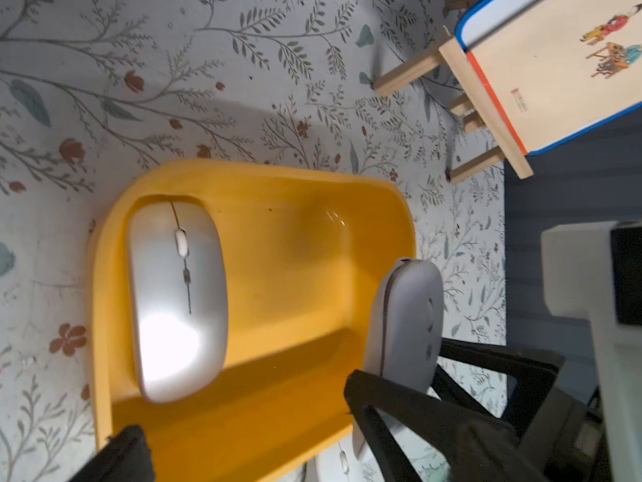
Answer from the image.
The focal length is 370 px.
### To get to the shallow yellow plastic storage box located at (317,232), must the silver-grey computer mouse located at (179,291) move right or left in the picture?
right

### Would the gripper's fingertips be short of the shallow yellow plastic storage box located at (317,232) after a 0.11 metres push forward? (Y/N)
Y

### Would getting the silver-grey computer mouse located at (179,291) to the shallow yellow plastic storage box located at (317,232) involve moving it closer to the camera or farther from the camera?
farther

